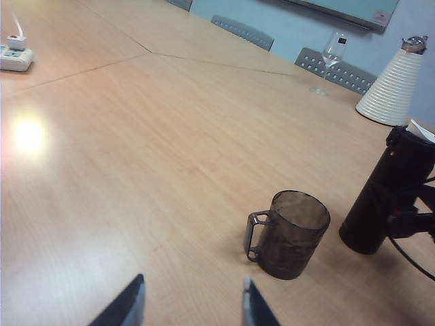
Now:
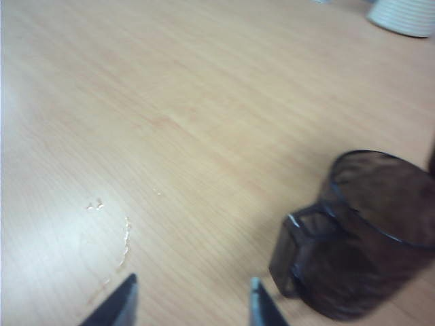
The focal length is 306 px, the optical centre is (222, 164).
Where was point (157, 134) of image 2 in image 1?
[191, 177]
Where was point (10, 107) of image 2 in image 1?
[110, 154]
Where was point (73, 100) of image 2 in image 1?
[144, 153]
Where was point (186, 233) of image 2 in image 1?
[203, 229]
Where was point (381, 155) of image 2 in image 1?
[302, 193]
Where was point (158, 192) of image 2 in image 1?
[189, 207]
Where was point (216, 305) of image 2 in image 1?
[214, 262]
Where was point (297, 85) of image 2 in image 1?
[284, 155]
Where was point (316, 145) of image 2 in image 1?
hidden
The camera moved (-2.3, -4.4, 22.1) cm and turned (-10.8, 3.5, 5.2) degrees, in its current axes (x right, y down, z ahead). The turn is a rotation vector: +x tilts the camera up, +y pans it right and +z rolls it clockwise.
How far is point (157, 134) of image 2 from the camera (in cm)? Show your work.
In image 1: (191, 177)
Lens distortion: small
Without the rotation = (191, 177) rotated by (10.8, -3.5, -5.2) degrees = (170, 123)
Shift in x = 170 - 157 = 13 px
Pixels from centre = 170 - 222 = -52 px
Depth = (focal length · move right - pixels from centre · move ahead) / shift = (306 · (-2.3) - (-52) · 22.1) / 13 = (-703.8 - (-1149.2)) / 13 = 445.4 / 13 = 34.3 cm
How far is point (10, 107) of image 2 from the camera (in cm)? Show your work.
In image 1: (110, 154)
Lens distortion: small
Without the rotation = (110, 154) rotated by (10.8, -3.5, -5.2) degrees = (82, 106)
Shift in x = 82 - 10 = 72 px
Pixels from centre = 82 - 222 = -140 px
Depth = (focal length · move right - pixels from centre · move ahead) / shift = (306 · (-2.3) - (-140) · 22.1) / 72 = (-703.8 - (-3094)) / 72 = 2390.2 / 72 = 33.2 cm
